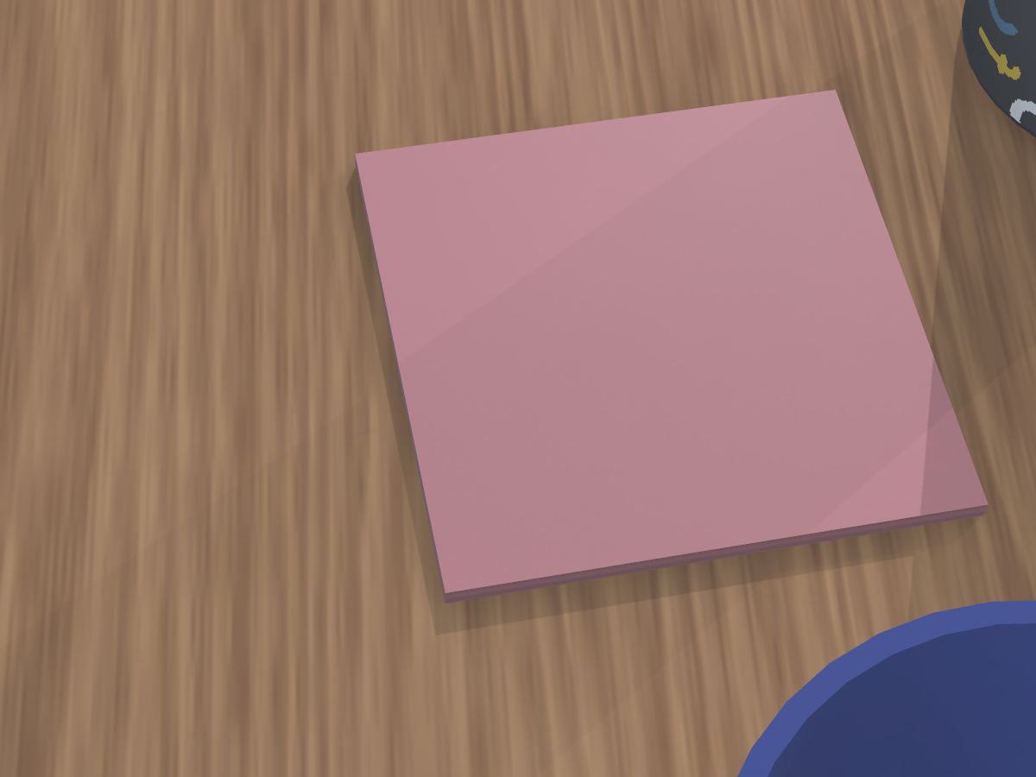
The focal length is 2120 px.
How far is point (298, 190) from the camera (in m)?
0.400
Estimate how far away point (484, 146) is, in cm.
40.2
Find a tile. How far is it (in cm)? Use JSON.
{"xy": [656, 345], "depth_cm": 37.9}
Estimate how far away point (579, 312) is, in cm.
38.2
